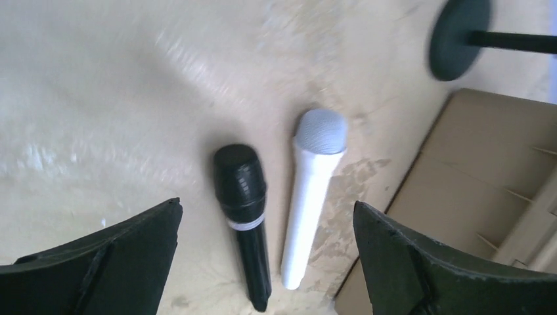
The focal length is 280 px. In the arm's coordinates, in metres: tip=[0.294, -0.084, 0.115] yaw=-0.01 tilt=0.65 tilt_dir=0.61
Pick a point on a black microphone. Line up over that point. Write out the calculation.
Black microphone: pixel (240, 186)
Going straight down, the gripper lands at: (200, 136)
Gap right in the image ≈ 0.015 m
Gap up in the image ≈ -0.032 m
Image right, in the arm's axes = (cos(yaw), sin(yaw)) = (cos(-0.01), sin(-0.01)) = (1.000, -0.010)
Image up, in the arm's axes = (-sin(yaw), cos(yaw)) = (0.010, 1.000)
Move = gap right * image right + gap up * image up = 0.015 * (1.000, -0.010) + (-0.032) * (0.010, 1.000) = (0.015, -0.032) m
New position = tip + move = (0.294, -0.084) + (0.015, -0.032) = (0.309, -0.116) m
Length of the move = sqrt(0.015^2 + (-0.032)^2) = 0.035 m
Lined up to begin with (within 0.02 m)? 0.035 >= 0.02, so no
